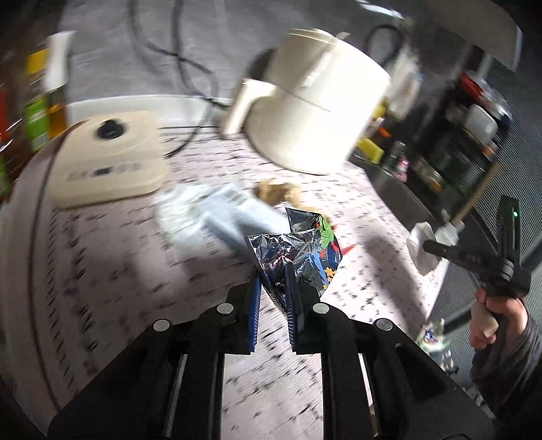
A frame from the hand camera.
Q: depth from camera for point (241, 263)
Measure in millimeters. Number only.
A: 214
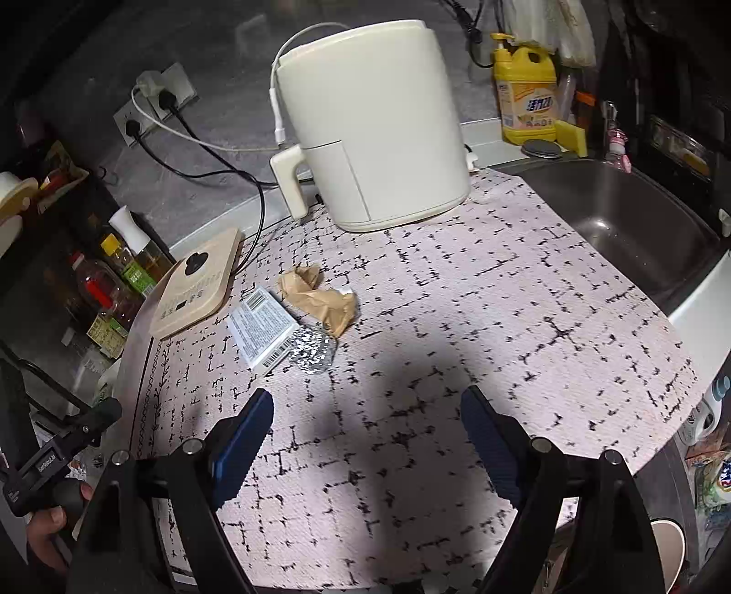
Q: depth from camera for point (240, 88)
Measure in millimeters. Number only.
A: 331
